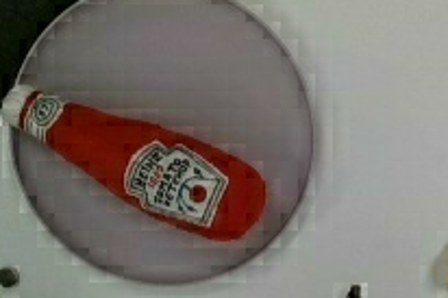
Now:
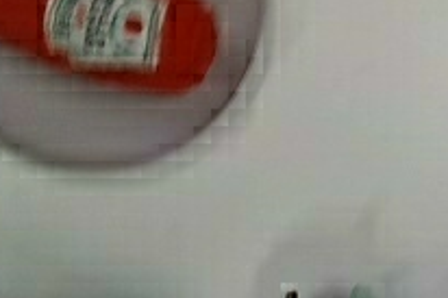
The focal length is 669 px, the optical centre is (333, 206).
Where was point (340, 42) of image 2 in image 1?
out of view
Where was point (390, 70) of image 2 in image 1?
out of view
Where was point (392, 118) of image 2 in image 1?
out of view
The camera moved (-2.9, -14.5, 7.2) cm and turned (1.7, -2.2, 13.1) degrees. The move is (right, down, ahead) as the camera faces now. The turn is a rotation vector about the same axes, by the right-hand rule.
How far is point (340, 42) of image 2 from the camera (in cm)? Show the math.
Same point in image 1: out of view, so can't triangulate
Estimated depth ≈ 50.4 cm
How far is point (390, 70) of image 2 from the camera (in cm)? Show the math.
Same point in image 1: out of view, so can't triangulate
Estimated depth ≈ 49.9 cm
